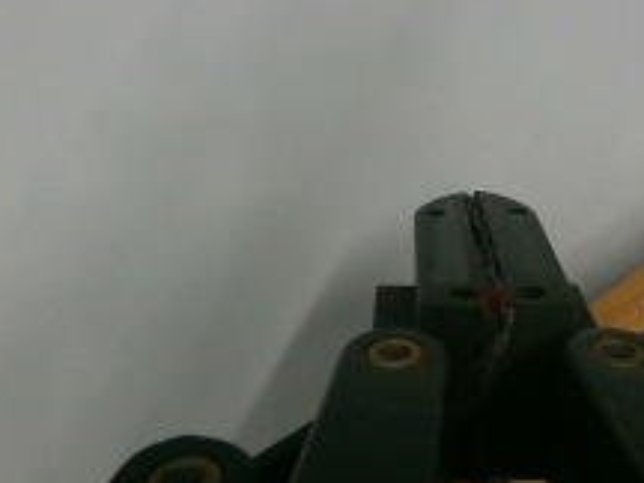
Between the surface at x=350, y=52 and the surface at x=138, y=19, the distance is 5.0 centimeters.
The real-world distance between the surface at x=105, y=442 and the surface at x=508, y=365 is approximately 8.3 centimeters.
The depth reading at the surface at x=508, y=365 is 7.4 centimeters.
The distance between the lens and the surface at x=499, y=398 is 7.5 centimeters.
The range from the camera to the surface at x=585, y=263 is 11.9 centimeters.
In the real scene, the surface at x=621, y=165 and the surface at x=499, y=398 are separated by 7.4 centimeters, point to point.
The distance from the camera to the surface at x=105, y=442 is 12.5 centimeters.
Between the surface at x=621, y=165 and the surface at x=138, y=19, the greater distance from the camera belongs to the surface at x=138, y=19.
